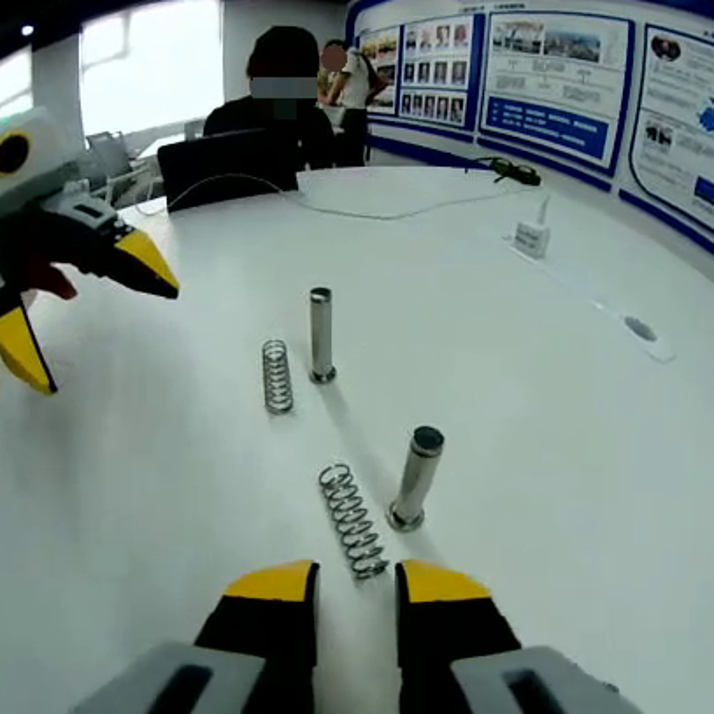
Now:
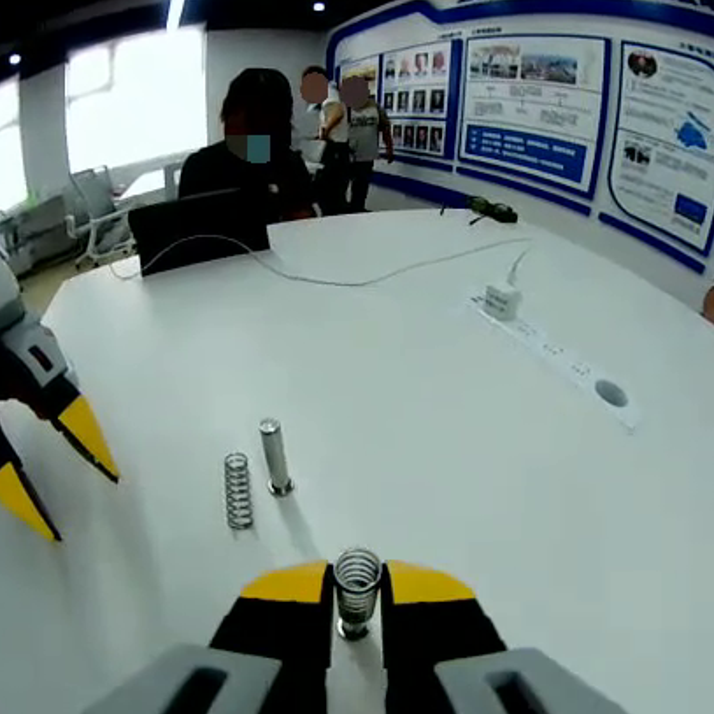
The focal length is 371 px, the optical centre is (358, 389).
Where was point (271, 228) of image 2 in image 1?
[299, 175]
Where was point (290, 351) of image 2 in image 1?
[326, 266]
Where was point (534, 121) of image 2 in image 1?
[556, 97]
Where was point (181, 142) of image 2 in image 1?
[196, 111]
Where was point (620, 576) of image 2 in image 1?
[666, 487]
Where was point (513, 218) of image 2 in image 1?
[536, 181]
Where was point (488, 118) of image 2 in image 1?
[510, 91]
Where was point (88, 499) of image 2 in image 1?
[107, 396]
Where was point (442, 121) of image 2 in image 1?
[464, 93]
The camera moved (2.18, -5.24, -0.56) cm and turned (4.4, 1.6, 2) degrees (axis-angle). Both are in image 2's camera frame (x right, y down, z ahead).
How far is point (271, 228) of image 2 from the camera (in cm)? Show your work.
Match in image 1: (299, 175)
Lens distortion: too large to triangulate
Depth by eye ≈ 69.5 cm
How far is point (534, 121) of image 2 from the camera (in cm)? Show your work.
Match in image 1: (556, 97)
Lens distortion: too large to triangulate
Depth by eye ≈ 168.8 cm
